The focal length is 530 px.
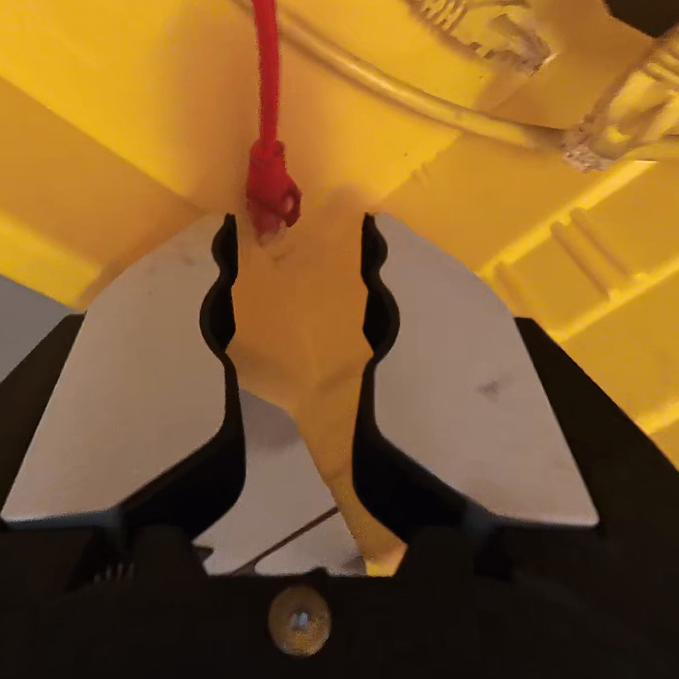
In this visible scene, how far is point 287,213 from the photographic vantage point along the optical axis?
15.7 cm

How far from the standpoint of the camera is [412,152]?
0.554 feet

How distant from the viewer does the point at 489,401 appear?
82mm

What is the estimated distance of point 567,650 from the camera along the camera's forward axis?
0.06 meters

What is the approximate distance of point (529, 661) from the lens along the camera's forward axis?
0.178 ft

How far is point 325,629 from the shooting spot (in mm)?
56

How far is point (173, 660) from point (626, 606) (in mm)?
46

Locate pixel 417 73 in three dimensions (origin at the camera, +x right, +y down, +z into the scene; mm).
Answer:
(23, -81, 148)

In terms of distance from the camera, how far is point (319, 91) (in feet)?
0.48

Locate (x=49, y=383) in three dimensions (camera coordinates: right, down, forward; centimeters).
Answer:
(-4.5, 0.6, 7.9)

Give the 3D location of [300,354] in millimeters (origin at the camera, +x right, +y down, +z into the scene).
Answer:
(-14, 2, 176)

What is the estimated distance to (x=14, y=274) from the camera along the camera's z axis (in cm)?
11.6

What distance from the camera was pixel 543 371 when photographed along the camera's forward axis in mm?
87
